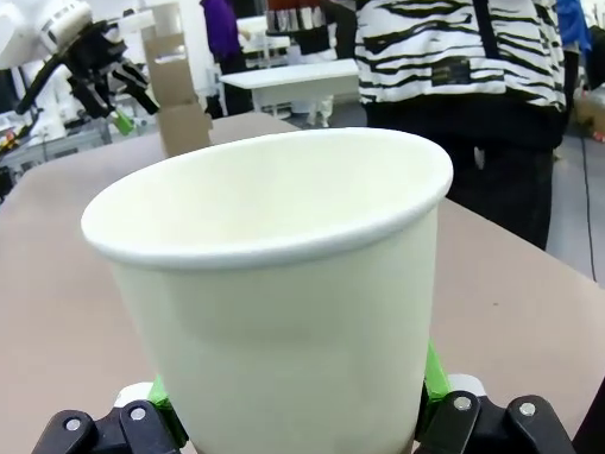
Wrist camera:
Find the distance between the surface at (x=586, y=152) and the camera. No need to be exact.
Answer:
3.53 m
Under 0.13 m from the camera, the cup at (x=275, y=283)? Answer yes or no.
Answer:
yes
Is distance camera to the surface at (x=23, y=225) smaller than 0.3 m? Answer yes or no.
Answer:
no
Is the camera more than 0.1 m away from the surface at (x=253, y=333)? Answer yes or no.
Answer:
no
